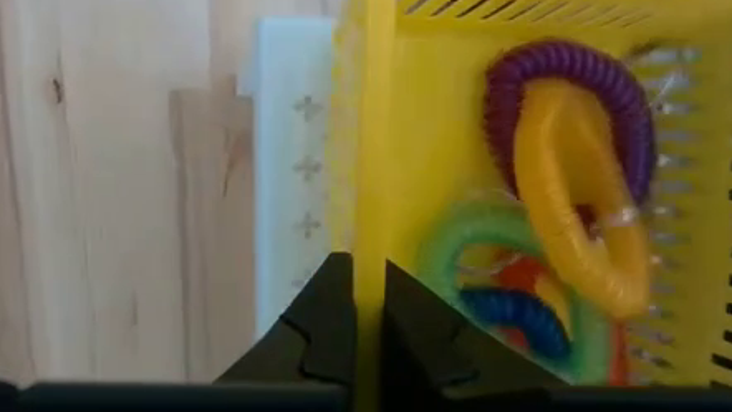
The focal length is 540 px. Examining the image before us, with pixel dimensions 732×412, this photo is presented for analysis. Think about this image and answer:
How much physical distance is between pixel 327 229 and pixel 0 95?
0.192 m

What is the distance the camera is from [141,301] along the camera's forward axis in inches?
10.65

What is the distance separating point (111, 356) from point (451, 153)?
21.1 cm

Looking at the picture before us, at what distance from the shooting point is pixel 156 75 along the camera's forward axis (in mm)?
253

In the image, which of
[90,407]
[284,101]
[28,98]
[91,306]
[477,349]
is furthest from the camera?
[91,306]

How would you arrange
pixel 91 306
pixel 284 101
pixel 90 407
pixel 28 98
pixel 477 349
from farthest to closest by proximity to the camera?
pixel 91 306 → pixel 28 98 → pixel 284 101 → pixel 477 349 → pixel 90 407

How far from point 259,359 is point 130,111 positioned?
0.225 metres

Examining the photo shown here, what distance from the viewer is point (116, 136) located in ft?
0.828

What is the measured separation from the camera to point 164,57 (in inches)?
9.93

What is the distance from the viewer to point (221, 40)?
10.18 inches

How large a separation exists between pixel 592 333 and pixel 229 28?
0.673 ft

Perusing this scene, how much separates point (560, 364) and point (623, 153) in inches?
2.64

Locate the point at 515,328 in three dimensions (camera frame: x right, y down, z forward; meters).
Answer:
(0.044, 0.036, 0.166)

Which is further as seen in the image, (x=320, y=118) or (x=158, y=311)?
(x=158, y=311)

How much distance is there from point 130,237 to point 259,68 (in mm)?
166

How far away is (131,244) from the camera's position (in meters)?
0.264

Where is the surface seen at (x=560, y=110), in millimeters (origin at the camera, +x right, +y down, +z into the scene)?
(56, -28, 163)

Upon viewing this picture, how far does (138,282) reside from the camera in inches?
10.55

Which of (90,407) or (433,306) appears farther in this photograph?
(433,306)

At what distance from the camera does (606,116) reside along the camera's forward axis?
17.1 cm

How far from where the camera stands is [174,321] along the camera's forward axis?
277mm

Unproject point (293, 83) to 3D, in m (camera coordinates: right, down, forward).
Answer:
(-0.019, -0.032, 0.138)

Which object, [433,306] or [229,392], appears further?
[433,306]
